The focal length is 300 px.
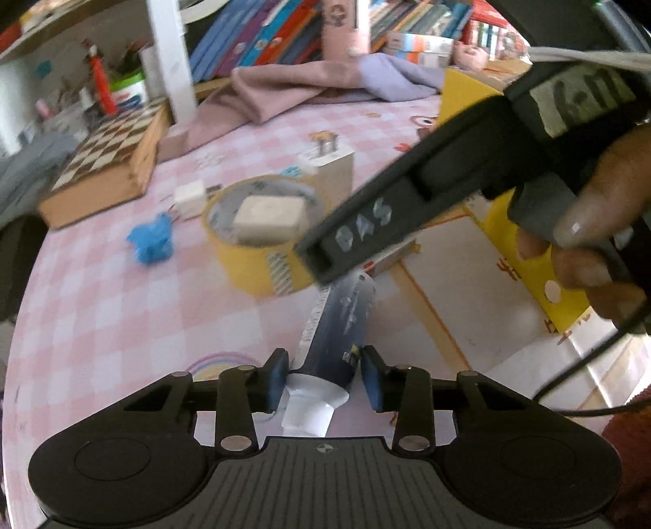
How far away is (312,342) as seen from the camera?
136mm

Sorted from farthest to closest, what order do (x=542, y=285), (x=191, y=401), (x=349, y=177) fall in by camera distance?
(x=349, y=177), (x=542, y=285), (x=191, y=401)

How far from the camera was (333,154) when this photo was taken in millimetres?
228

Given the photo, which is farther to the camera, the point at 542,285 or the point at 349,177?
the point at 349,177

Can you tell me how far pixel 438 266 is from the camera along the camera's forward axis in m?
0.222

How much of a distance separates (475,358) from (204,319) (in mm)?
182

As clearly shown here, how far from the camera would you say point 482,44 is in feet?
1.762

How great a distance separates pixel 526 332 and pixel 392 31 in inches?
23.78

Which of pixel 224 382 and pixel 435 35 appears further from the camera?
pixel 435 35

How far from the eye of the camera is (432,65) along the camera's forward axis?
1.671 feet

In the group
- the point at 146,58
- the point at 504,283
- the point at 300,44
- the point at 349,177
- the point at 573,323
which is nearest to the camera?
the point at 573,323

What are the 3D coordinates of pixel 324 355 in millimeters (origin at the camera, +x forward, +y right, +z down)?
(131, -1, 33)

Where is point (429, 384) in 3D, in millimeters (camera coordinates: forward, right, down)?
(87, 32, 32)

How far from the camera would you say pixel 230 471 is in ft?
0.165

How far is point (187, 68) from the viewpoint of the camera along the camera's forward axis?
367 mm

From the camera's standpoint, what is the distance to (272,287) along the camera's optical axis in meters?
0.199

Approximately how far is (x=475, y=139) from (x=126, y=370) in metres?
0.225

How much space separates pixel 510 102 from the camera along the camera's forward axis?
55mm

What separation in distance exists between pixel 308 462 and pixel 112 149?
1.313ft

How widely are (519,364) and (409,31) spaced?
65.5 cm

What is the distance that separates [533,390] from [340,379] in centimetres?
13.8

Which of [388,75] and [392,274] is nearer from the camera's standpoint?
[392,274]

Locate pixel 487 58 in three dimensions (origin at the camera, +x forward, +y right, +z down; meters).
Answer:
(0.490, 0.374, -0.517)
